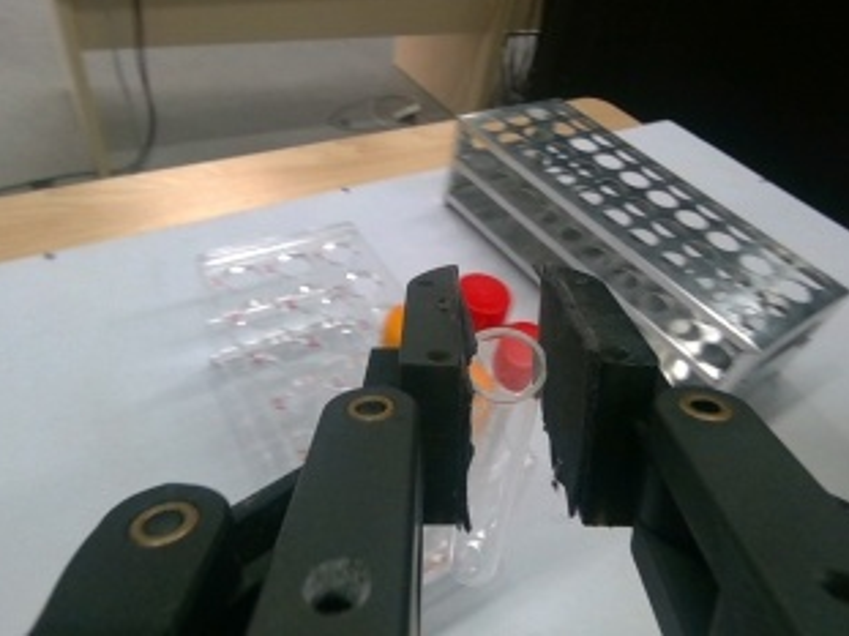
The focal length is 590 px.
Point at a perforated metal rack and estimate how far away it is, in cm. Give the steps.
Location: (566, 195)
Edge pixels: (461, 134), (784, 349)
Size in pixels = √((784 − 461)² + (349 − 134)²) = 388 px
True size ≈ 24.1 cm
Distance from the camera = focal length × true size / size in pixels = 590 × 24.1 / 388 = 36.6 cm
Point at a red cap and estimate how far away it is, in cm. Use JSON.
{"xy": [484, 290], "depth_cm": 19.5}
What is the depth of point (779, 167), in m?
1.13
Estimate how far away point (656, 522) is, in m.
0.08
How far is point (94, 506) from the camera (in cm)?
24.9
